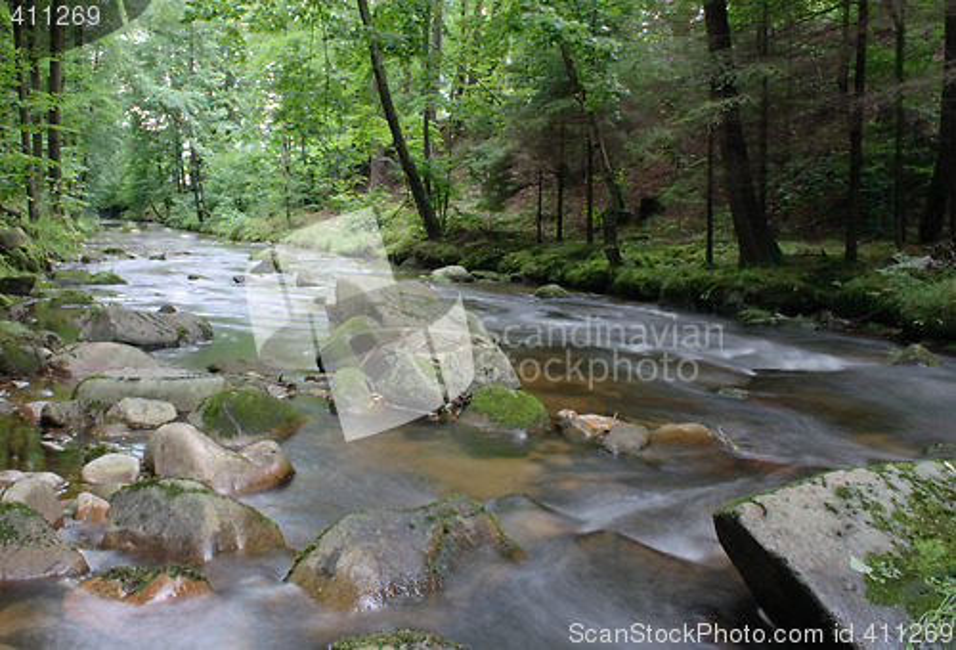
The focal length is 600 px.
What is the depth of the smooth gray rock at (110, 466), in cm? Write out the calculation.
Opposite edges: (81, 469), (140, 466)
Actual size: about 39.9 cm
Size in pixels = sqrt((140 - 81)^2 + (469 - 466)^2) = 59 px
Depth = focal length * actual size / size in pixels = 600 * 39.9 / 59 = 405.8 cm
